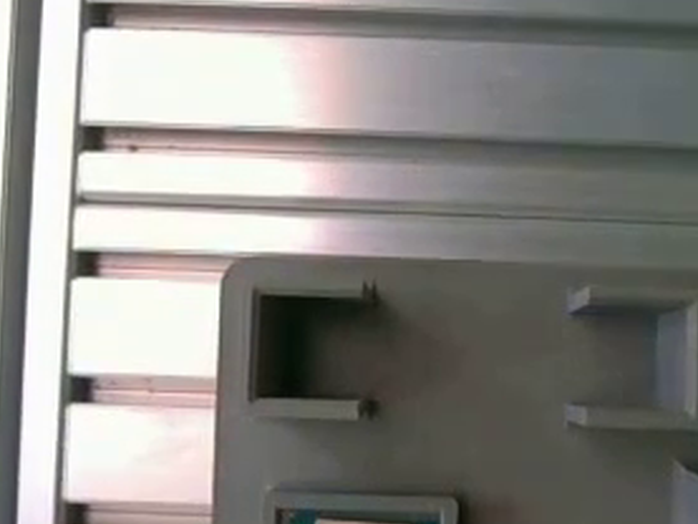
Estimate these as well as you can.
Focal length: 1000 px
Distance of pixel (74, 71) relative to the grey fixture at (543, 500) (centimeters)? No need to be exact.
20 centimeters
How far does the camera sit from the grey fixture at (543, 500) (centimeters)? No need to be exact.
30 centimeters
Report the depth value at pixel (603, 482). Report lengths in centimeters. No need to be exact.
30 centimeters
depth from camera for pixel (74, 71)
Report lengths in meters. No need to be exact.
0.33 meters
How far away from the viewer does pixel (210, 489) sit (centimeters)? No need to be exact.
32 centimeters
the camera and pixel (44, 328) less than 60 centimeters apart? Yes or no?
Yes
